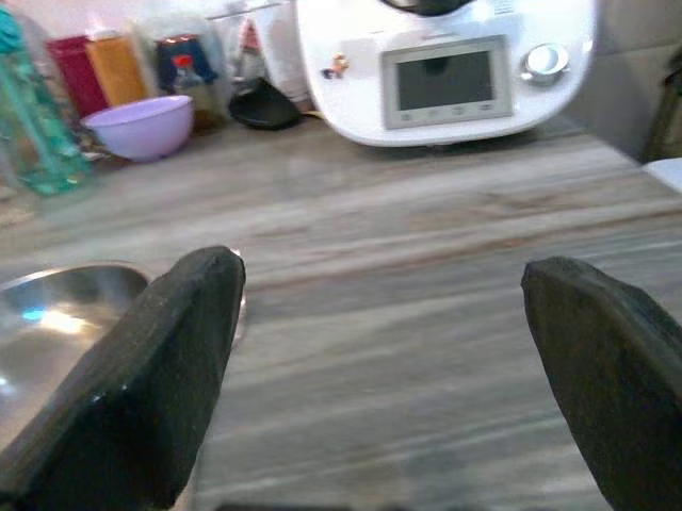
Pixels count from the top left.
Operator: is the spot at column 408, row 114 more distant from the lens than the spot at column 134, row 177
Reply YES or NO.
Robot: NO
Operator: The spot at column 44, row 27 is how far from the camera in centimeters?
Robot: 65.7 cm
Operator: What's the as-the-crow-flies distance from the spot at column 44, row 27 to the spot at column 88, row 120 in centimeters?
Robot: 24.9 cm
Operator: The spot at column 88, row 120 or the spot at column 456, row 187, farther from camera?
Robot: the spot at column 88, row 120
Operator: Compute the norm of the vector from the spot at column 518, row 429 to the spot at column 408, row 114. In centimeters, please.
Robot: 31.0 cm
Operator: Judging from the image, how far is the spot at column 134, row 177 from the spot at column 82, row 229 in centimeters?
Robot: 12.9 cm
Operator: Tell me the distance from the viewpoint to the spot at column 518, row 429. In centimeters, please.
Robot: 16.0 cm
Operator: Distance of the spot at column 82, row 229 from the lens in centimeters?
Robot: 39.7 cm
